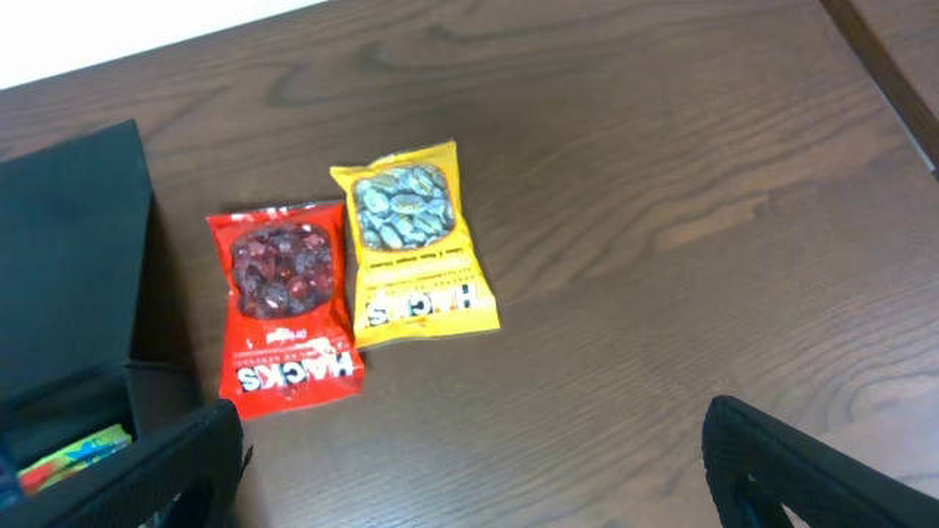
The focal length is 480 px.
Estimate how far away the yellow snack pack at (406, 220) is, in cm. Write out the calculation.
Actual span ≈ 15.9 cm
Edge pixels: (394, 154), (428, 336)
Span in the image = √((428 − 394)² + (336 − 154)²) = 185 px
Distance from the camera = focal length × actual span / span in the image = 480 × 15.9 / 185 = 41.3 cm
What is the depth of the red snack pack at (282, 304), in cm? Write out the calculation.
Actual span ≈ 16.1 cm
Edge pixels: (271, 208), (295, 408)
Span in the image = √((295 − 271)² + (408 − 208)²) = 201 px
Distance from the camera = focal length × actual span / span in the image = 480 × 16.1 / 201 = 38.4 cm
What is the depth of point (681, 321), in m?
0.399
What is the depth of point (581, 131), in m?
0.444
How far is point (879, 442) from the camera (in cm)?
37.6
